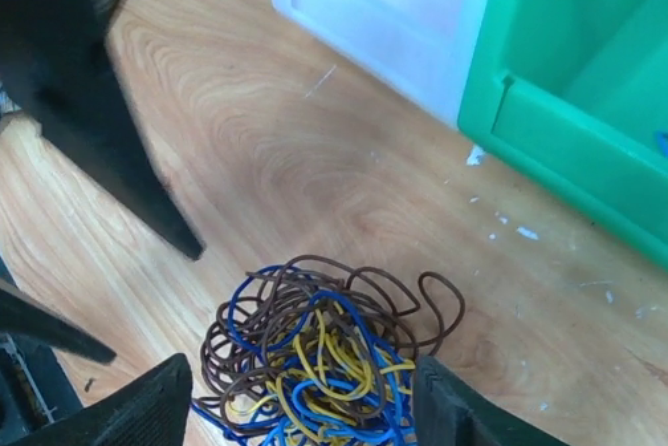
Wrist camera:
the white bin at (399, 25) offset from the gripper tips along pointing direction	5.4 in
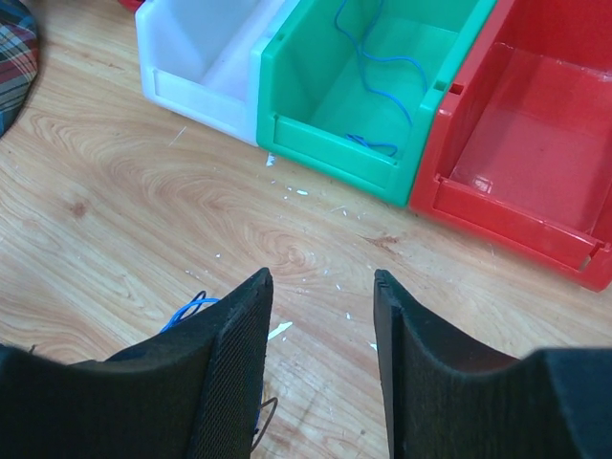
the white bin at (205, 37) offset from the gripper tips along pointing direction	10.9 in
